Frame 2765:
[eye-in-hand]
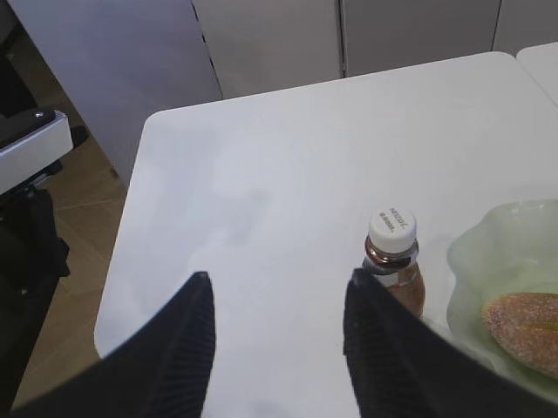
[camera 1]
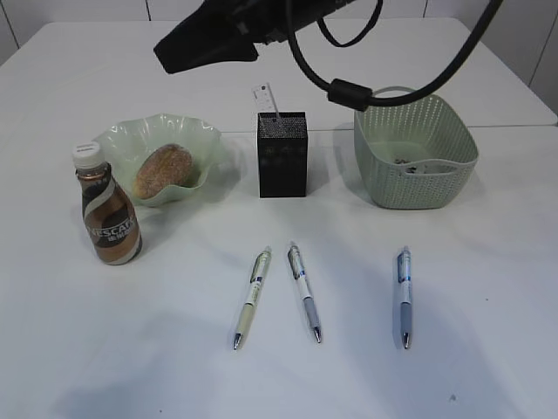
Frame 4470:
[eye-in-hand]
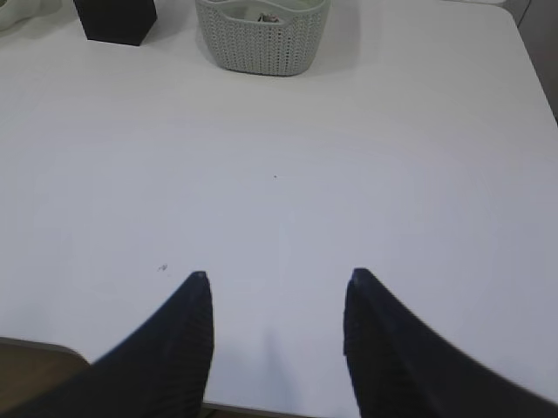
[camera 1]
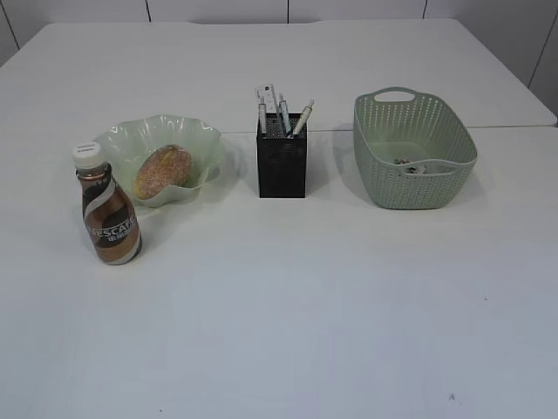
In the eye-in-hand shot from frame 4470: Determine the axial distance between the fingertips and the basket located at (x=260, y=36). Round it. 40 cm
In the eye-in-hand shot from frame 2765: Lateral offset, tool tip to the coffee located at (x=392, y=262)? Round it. right: 9 cm
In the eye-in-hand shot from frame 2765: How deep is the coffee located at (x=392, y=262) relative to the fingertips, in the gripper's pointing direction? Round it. 15 cm
